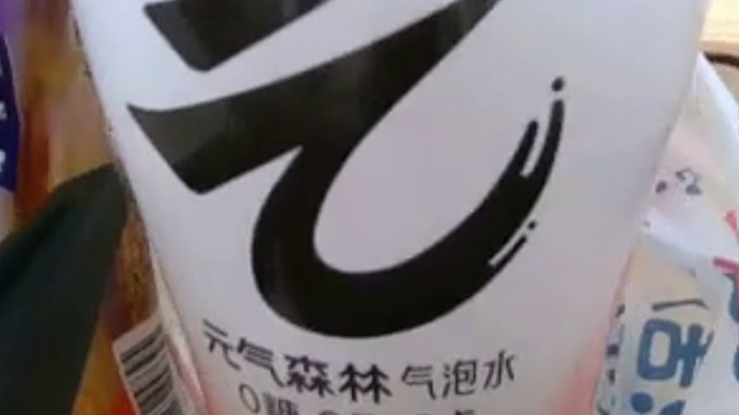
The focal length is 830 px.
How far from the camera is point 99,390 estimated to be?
0.138 meters

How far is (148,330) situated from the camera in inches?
5.59

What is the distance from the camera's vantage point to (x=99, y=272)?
0.365 feet

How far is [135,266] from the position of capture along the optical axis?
0.434ft

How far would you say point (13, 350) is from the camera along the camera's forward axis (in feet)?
0.277

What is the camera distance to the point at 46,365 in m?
0.092

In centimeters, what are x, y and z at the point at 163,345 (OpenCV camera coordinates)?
(-3.6, 2.4, 14.6)

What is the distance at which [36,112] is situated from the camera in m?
0.112

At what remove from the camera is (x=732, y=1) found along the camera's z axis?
17.36 inches

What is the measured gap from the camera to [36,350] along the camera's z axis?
89 mm

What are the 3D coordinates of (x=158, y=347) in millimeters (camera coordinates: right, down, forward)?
(-37, 25, 145)
